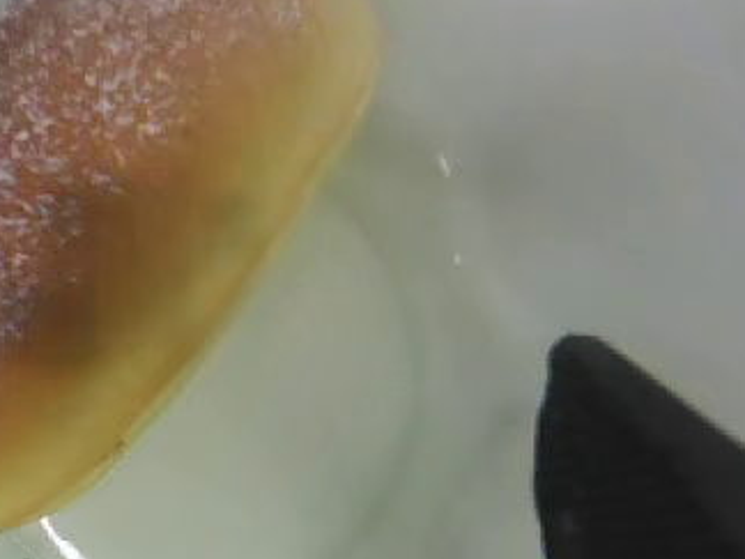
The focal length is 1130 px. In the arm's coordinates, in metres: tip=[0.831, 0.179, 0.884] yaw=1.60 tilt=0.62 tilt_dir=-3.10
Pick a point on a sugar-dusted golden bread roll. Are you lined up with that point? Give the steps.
Sugar-dusted golden bread roll: pixel (113, 219)
Where the gripper would land if lowered straight down: (225, 417)
Gap right in the image ≈ -0.017 m
Gap up in the image ≈ 0.028 m
Image right, in the arm's axes = (cos(yaw), sin(yaw)) = (cos(1.60), sin(1.60)) = (-0.029, 1.000)
Image up, in the arm's axes = (-sin(yaw), cos(yaw)) = (-1.000, -0.029)
Move = gap right × image right + gap up × image up = -0.017 × (-0.029, 1.000) + 0.028 × (-1.000, -0.029) = (-0.028, -0.018) m
New position = tip + move = (0.831, 0.179) + (-0.028, -0.018) = (0.803, 0.161) m
Length of the move = √((-0.028)² + (-0.018)²) = 0.033 m
Lined up (within 0.02 m)? 0.033 ≥ 0.02, so no
